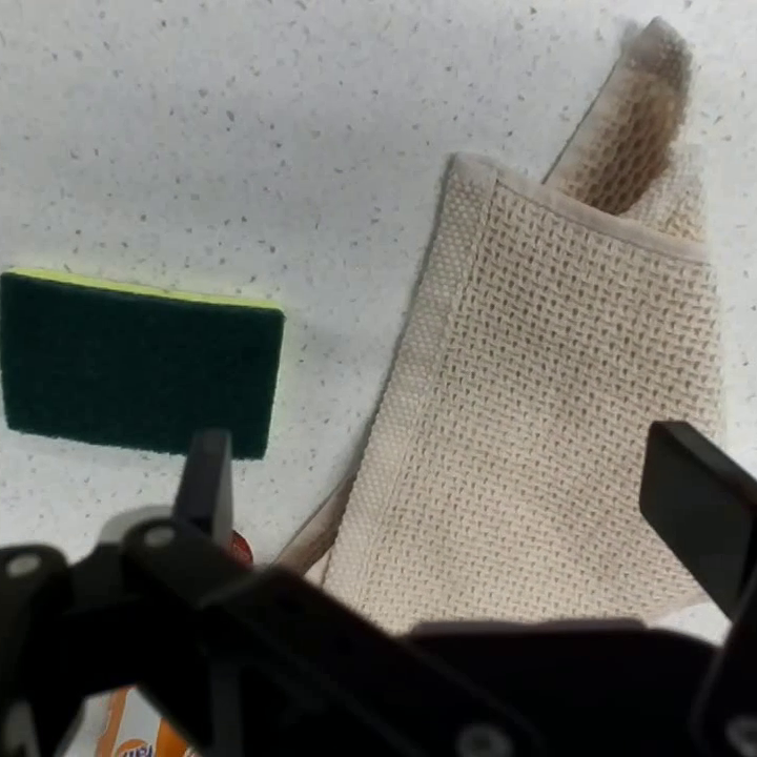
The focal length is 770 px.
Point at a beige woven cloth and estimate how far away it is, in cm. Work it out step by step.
Position in the image: (560, 332)
Edge pixels: (421, 281), (719, 409)
Size in pixels = sqrt((719 - 421)^2 + (409 - 281)^2) = 324 px
Physical size: about 12.1 cm
Depth = focal length * physical size / size in pixels = 770 * 12.1 / 324 = 28.8 cm
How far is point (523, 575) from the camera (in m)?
0.357
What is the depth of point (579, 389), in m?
0.315
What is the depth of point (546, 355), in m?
0.311
